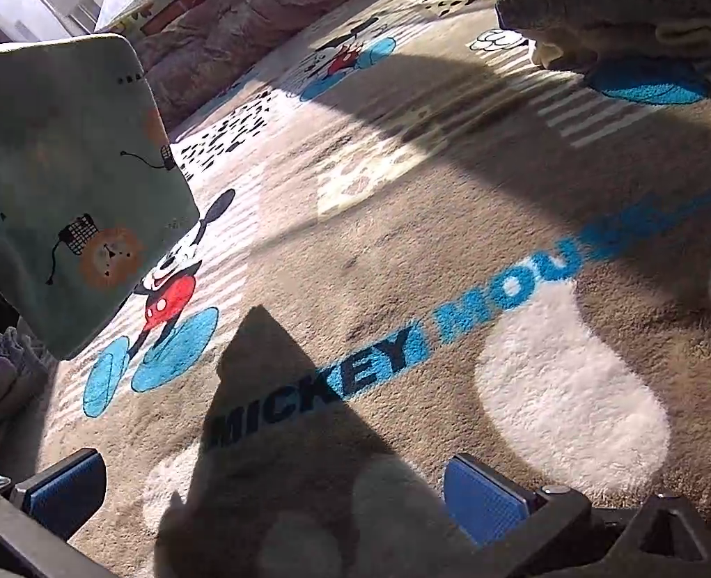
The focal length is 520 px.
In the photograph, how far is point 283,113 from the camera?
819 mm

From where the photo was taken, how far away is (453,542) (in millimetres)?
210

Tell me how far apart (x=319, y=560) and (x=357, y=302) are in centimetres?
17.9

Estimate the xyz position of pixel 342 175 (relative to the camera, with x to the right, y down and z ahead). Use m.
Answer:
(-0.012, -0.117, 0.526)

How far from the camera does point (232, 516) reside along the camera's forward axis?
28.8 cm

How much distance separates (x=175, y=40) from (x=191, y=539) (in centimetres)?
165.7

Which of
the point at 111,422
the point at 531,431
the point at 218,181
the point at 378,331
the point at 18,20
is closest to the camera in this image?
the point at 531,431

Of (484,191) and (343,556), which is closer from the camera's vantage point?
(343,556)

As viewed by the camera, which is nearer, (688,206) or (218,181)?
(688,206)

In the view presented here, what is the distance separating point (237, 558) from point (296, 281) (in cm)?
23.0

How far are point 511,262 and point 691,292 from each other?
113 millimetres

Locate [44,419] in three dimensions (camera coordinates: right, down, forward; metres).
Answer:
(-0.382, 0.159, 0.544)

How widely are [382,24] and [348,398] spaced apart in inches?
31.89

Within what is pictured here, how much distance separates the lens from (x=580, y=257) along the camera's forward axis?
276 millimetres

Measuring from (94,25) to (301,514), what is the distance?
1.966 m

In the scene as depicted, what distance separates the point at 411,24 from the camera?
77.8 centimetres

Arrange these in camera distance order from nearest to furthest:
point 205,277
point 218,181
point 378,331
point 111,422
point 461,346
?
point 461,346 → point 378,331 → point 111,422 → point 205,277 → point 218,181

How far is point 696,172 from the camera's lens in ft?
0.855

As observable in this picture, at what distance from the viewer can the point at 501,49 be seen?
0.520m

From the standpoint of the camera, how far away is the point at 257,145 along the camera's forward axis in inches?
30.04

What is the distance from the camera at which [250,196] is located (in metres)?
0.620

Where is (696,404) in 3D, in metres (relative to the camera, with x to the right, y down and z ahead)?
(0.151, 0.046, 0.187)

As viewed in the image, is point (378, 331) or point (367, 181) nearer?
point (378, 331)
